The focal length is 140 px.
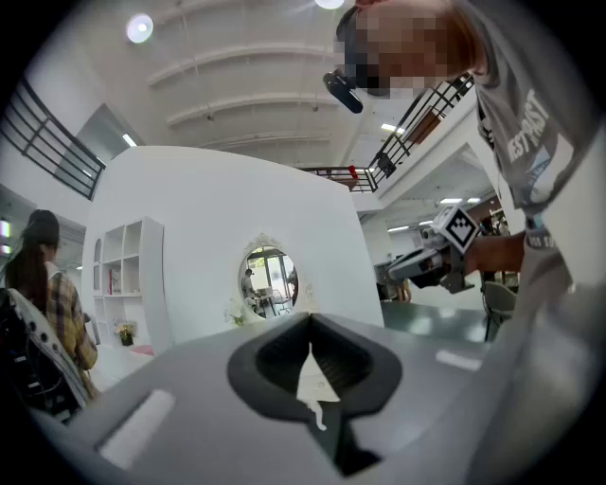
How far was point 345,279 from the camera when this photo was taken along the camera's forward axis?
1.156 meters

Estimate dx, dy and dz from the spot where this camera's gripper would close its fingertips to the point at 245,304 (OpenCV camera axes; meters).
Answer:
(-0.456, 0.417, 0.880)

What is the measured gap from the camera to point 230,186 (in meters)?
1.197

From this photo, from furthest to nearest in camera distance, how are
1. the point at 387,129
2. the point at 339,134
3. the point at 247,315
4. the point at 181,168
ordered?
the point at 339,134 > the point at 387,129 > the point at 181,168 > the point at 247,315

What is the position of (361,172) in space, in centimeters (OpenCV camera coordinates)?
(153.0, -189.6, 348.8)

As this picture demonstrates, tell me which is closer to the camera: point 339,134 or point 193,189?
point 193,189

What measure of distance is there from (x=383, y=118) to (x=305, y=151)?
2.726 meters

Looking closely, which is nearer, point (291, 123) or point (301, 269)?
point (301, 269)

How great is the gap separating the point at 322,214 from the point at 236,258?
81.6 cm

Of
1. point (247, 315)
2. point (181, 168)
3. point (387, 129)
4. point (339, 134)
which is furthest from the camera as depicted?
point (339, 134)

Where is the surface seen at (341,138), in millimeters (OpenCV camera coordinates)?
(1206, -3430, 4010)

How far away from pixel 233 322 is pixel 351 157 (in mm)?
5454

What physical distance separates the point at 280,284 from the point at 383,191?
9.904ft

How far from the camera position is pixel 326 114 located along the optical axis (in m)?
3.248

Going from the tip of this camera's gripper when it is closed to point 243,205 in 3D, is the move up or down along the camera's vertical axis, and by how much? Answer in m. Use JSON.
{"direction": "up", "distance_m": 0.382}

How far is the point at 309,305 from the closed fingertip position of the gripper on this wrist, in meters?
1.031

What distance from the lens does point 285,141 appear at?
13.411 ft

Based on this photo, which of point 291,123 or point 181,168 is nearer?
point 181,168

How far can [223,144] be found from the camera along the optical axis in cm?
370.1

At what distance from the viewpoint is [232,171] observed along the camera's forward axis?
4.077ft

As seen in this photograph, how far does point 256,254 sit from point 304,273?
1.351 feet

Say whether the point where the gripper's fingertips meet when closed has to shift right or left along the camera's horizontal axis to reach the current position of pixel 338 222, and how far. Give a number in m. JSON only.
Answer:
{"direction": "right", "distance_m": 0.300}

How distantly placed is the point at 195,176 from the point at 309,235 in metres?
1.321

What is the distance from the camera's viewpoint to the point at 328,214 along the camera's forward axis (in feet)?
4.165

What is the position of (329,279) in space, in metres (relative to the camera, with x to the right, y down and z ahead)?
(0.206, 0.303, 1.129)

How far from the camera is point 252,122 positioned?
327.6cm

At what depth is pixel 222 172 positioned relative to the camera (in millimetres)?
1228
